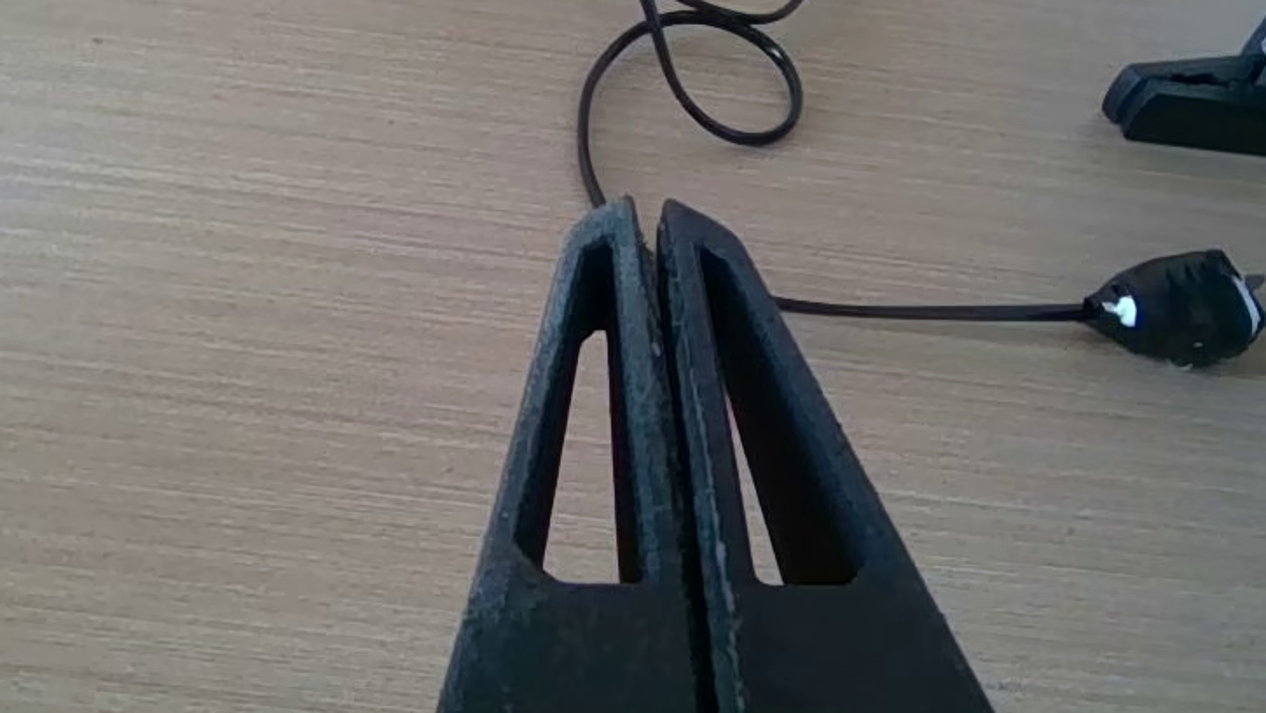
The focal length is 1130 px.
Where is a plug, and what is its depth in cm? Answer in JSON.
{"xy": [1183, 313], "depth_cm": 32.7}
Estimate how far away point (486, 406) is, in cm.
29.6
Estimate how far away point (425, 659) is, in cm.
25.0
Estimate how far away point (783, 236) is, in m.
0.350
